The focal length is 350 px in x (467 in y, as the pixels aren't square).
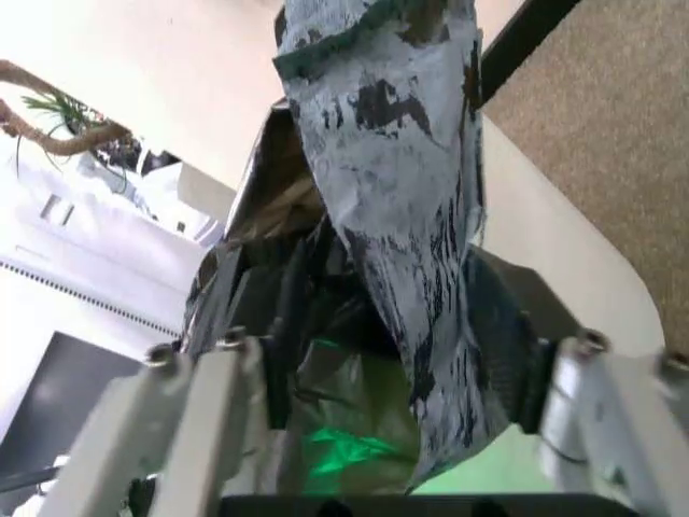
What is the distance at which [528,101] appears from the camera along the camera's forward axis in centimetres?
49.0

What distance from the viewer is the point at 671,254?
0.933ft

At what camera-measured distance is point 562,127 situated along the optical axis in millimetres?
424

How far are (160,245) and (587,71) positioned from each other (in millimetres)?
1405

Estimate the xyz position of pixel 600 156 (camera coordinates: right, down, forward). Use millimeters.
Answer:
(274, -82, 367)

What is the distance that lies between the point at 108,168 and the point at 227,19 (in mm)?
1994

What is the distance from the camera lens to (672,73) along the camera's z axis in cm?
32.5

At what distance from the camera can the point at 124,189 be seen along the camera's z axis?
2261 millimetres

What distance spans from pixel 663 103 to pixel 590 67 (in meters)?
0.106

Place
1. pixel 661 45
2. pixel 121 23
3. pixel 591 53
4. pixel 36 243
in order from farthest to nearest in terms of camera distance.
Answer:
1. pixel 36 243
2. pixel 121 23
3. pixel 591 53
4. pixel 661 45

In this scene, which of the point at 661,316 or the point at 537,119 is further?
the point at 537,119

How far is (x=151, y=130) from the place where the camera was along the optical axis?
2.510ft

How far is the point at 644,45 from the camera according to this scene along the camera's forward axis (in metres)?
0.358

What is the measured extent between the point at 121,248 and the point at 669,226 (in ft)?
4.971

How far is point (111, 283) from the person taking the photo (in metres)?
1.262

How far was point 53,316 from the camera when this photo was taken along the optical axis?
1.330 m

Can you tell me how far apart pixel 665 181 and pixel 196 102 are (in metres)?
0.719

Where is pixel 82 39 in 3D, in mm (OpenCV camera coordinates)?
(-476, -303, 632)

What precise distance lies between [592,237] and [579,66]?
9.68 inches

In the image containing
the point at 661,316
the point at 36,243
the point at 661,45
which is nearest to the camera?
the point at 661,316

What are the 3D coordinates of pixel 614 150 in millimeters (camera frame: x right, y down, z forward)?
(280, -85, 355)

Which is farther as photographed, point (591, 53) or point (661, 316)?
point (591, 53)

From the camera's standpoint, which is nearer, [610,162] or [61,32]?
[610,162]
